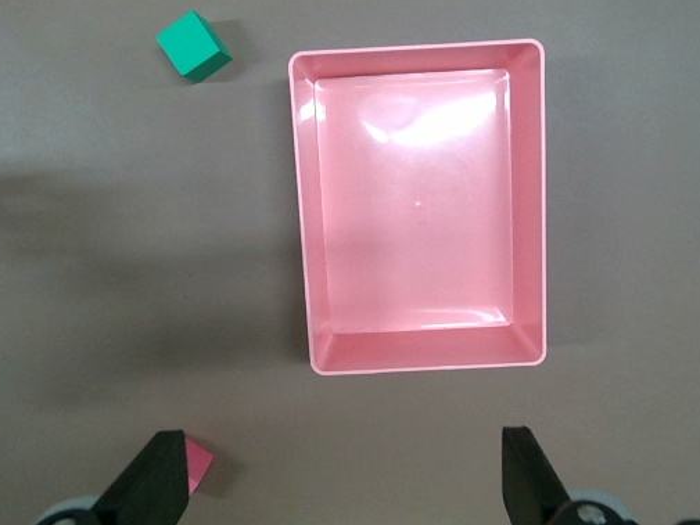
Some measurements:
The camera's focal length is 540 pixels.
Q: tcp to the pink tray located at (528, 211) along the approach axis, how far
Roughly is fine. Use a full sentence.
A: Measured along the approach axis, the fingertips are short of the pink tray located at (528, 211) by 41 cm.
Q: Gripper needs to face the pink tray located at (528, 211). What's the shift across and up/down? Roughly is fine. Use a full sentence.
A: The sideways and vertical offset from the gripper's axis to the pink tray located at (528, 211) is 17 cm to the right and 4 cm up.
